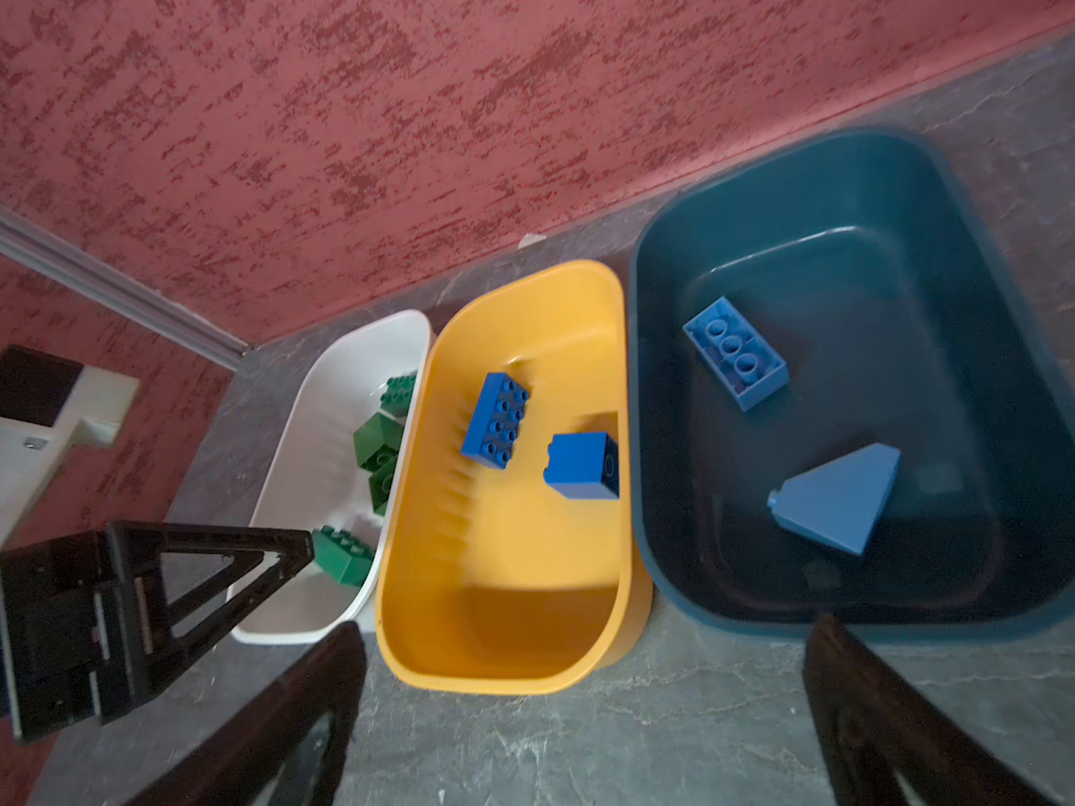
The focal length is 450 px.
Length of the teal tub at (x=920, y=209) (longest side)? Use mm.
240 mm
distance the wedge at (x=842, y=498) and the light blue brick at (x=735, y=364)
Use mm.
92 mm
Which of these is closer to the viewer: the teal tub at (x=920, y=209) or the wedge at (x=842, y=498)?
the wedge
